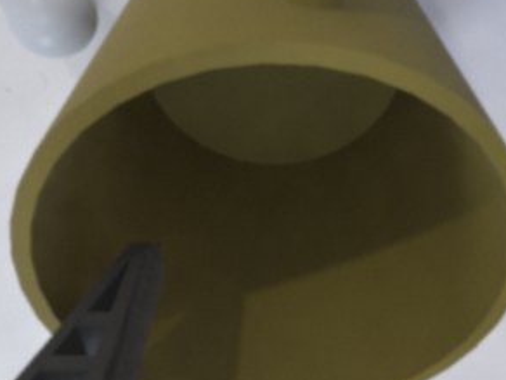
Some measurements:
Q1. What's the distance from the claw tips to the spot at pixel column 453, row 40, in millimetres?
A1. 82

Q2. L/R offset to the mug at column 281, row 169 from the tips, in millimetres?
A2. left by 26

Q3. Along the direction of approach, how far does the mug at column 281, row 169 lie ahead of the tips, in millimetres?
A3. 69

